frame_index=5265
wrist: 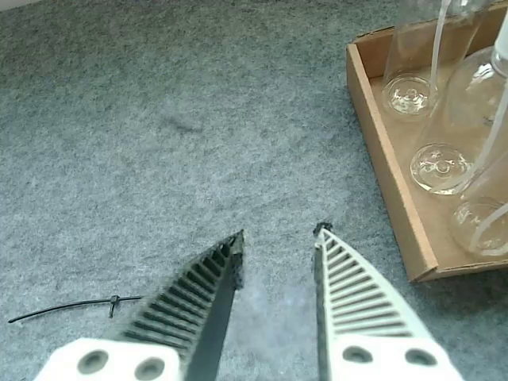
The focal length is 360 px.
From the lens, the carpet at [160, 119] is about 29.0 centimetres away.
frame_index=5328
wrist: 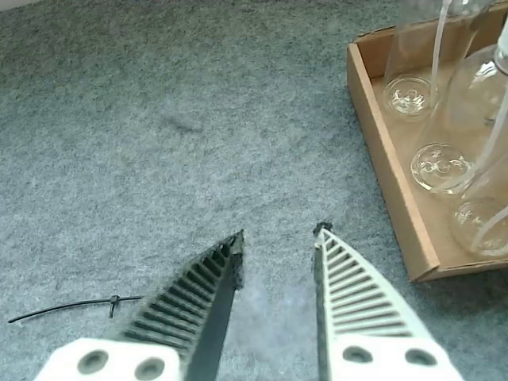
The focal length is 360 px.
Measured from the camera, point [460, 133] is 22.6 centimetres away.
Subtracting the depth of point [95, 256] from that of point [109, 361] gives -18.1 centimetres.
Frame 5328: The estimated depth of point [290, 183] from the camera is 24.8 centimetres.
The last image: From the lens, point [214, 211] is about 25.0 centimetres away.
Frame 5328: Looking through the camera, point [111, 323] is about 23.4 centimetres away.
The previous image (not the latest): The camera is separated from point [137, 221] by 25.8 centimetres.
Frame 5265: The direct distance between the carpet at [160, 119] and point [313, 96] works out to 12.3 centimetres.
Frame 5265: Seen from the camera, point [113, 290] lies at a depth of 24.2 centimetres.
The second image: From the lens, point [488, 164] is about 22.5 centimetres away.
